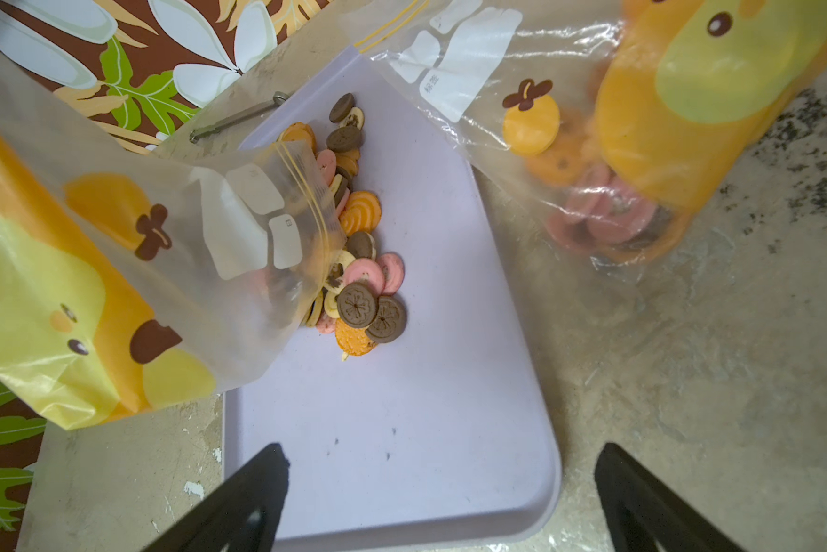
Hand cam up/down from the gripper axis for the ziploc bag at (161, 265) ... Up
pre-approach gripper alignment for the thin wrench ... 18 cm left / 10 cm up
the ziploc bag at (161, 265) lateral position vs fingertips ... 12 cm left
forward gap from the gripper tips along the gripper's axis to the ziploc bag at (161, 265) ... 6 cm
the tray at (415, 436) horizontal side vs hand ... Left
